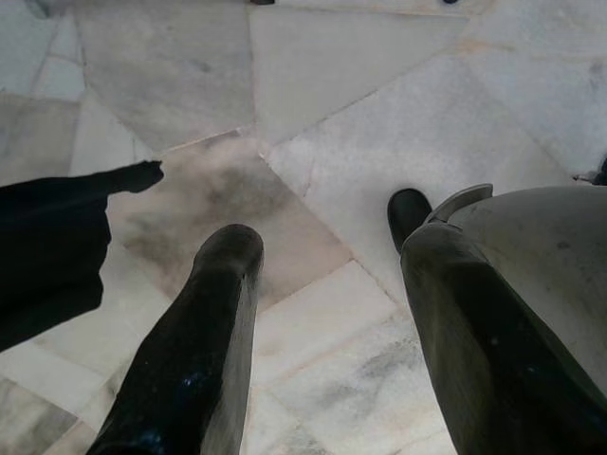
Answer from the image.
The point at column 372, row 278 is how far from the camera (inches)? 23.3 inches.
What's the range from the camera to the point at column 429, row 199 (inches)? 22.2 inches.
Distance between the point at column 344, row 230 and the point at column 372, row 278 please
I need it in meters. 0.085 meters.
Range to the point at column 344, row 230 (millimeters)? 588 millimeters.
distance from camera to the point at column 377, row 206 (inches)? 22.7 inches.
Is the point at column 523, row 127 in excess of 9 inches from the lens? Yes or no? Yes.
